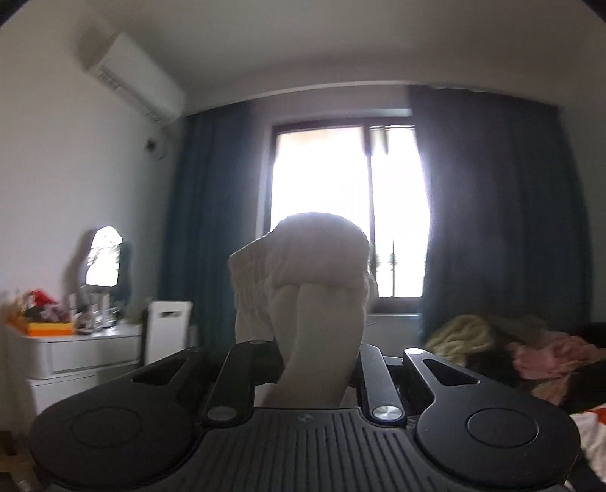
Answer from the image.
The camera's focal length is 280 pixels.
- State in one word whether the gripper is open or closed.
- Open
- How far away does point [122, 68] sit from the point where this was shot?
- About 122 centimeters.
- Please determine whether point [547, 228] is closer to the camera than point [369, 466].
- Nope.
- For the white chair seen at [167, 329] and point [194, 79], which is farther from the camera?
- Point [194, 79].
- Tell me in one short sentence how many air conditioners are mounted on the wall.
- There is one air conditioner on the wall.
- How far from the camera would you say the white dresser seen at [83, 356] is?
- About 87 centimeters.
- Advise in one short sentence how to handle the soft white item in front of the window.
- Grip the white fabric firmly enough that it doesn't slip, and keep its loose folds from snagging.
